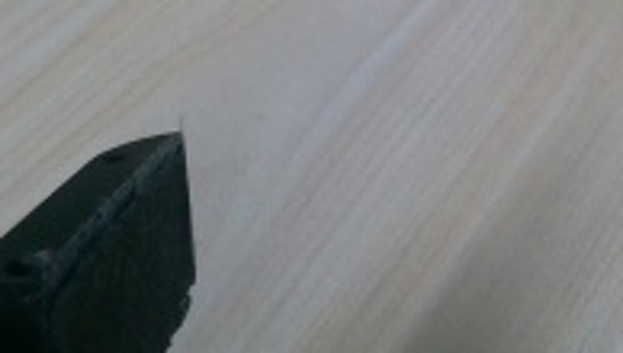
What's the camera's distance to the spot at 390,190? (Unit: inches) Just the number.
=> 6.2
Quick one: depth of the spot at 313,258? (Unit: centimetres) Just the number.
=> 15.2
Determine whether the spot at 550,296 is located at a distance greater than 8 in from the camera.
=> no
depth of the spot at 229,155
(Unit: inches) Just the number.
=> 6.4
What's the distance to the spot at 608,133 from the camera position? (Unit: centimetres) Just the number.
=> 16.0
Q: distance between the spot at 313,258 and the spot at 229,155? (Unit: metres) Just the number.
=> 0.031
